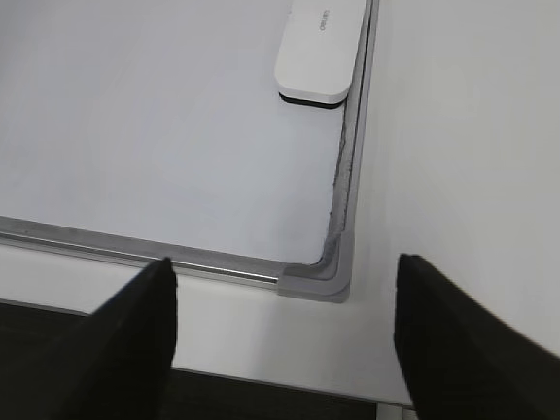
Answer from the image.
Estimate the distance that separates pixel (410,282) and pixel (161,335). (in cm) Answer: Close to 5.6 centimeters.
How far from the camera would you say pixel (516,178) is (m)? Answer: 0.359 meters.
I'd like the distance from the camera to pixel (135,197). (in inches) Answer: Around 13.7 inches.
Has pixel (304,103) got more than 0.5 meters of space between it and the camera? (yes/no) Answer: No.
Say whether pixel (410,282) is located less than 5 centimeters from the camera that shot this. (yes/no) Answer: No.
